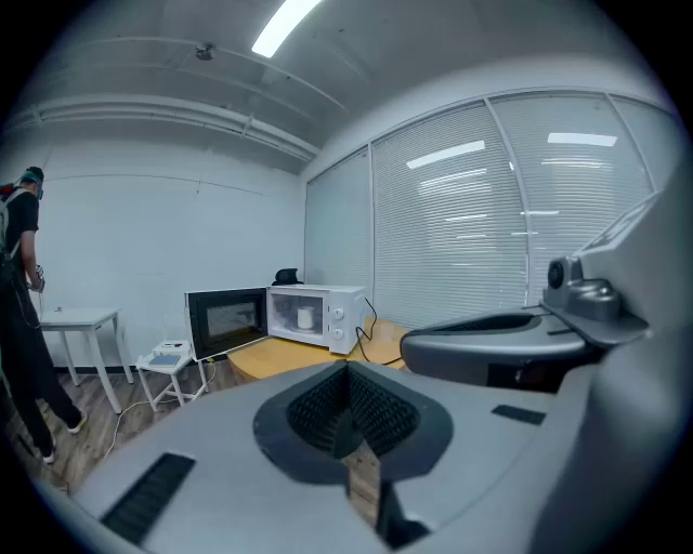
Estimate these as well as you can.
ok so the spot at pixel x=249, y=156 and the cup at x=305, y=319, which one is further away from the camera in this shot spot at pixel x=249, y=156
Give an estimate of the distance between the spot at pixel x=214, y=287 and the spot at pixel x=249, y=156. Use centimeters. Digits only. 189
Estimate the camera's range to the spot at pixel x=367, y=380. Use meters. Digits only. 0.08
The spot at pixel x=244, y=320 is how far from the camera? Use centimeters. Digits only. 64
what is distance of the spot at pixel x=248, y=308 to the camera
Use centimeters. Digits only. 66
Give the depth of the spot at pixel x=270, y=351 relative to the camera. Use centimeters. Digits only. 62
